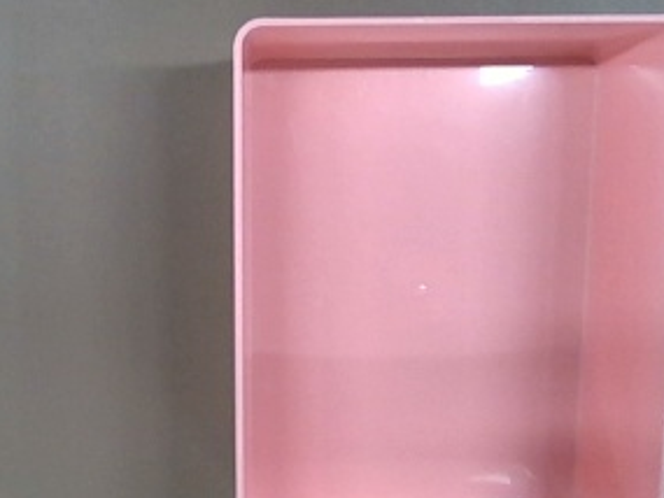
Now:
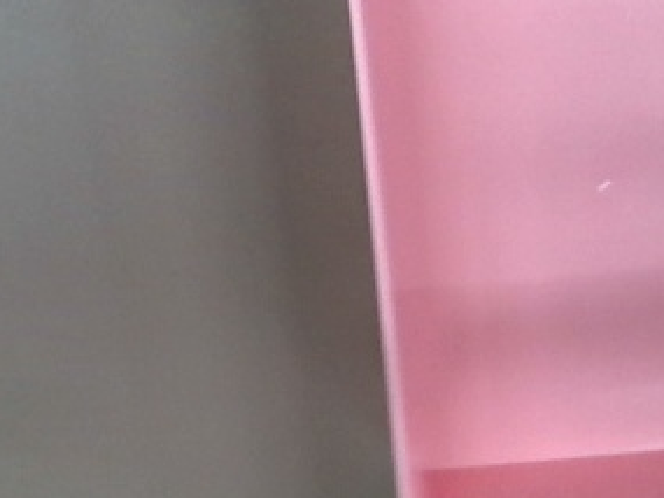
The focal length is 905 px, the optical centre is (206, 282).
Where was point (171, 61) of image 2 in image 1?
[93, 147]
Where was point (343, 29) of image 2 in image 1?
[231, 140]
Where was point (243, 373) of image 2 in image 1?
[120, 411]
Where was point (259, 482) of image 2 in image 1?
out of view
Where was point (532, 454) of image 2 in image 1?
out of view
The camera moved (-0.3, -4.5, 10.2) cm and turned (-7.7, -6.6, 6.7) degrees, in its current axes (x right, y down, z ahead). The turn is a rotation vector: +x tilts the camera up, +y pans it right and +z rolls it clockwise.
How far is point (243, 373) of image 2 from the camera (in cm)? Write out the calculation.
Same point in image 1: (120, 411)
Lens distortion: small
Without the rotation = (120, 411) rotated by (7.7, 6.6, -6.7) degrees = (233, 291)
Parallax in y = 291 - 373 = -82 px
Pixels from centre = 291 - 282 = 9 px
Depth = (focal length × move down - pixels from centre × move ahead) / parallax = (905 × (-4.5) - 9 × 10.2) / (-82) = (-4072.5 - 91.8) / (-82) = -4164.3 / (-82) = 50.8 cm
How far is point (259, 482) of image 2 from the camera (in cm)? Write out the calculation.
Same point in image 1: out of view, so can't triangulate
Depth by eye ≈ 52.4 cm
